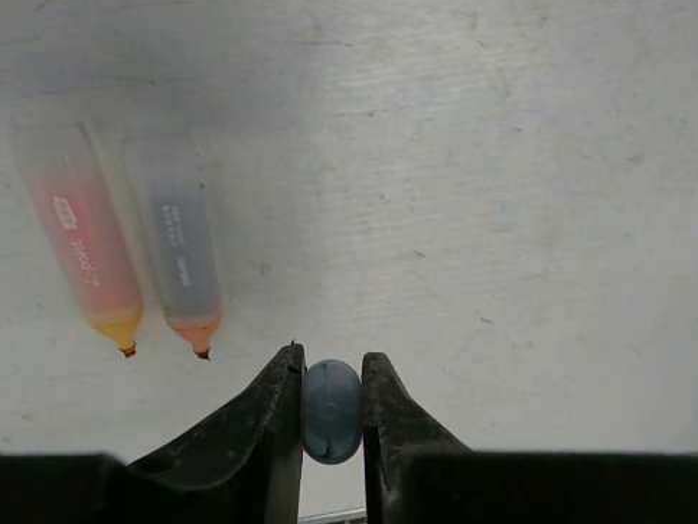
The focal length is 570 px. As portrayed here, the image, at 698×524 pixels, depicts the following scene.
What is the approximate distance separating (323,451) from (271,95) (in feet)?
0.41

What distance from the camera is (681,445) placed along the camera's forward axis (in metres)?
0.38

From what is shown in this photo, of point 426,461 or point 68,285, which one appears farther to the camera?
point 68,285

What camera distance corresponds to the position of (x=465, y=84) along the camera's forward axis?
0.669ft

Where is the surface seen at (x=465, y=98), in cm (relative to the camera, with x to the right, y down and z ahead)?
(4.2, -5.8, 20.7)

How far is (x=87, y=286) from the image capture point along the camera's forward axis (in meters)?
0.21

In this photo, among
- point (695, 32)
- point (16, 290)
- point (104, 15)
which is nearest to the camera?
point (104, 15)

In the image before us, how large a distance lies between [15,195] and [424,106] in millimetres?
150

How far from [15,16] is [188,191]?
2.85 inches

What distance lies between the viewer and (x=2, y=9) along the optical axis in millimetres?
170

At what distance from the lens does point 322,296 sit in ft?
0.83

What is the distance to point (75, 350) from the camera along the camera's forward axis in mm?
250

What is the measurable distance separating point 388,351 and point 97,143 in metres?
0.16

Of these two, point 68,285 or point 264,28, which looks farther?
point 68,285

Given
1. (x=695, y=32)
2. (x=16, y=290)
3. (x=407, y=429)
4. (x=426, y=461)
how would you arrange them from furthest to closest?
(x=16, y=290) > (x=695, y=32) > (x=407, y=429) > (x=426, y=461)

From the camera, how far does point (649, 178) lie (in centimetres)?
23.9

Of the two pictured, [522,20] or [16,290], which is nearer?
[522,20]

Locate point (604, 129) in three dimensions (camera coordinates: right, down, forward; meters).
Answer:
(0.100, -0.052, 0.222)

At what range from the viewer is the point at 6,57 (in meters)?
0.18

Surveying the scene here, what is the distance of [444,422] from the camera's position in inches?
12.63

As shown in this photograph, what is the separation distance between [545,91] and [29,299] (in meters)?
0.22

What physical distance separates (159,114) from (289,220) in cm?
6.1

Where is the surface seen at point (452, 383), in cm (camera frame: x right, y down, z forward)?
(5.5, 6.5, 30.0)
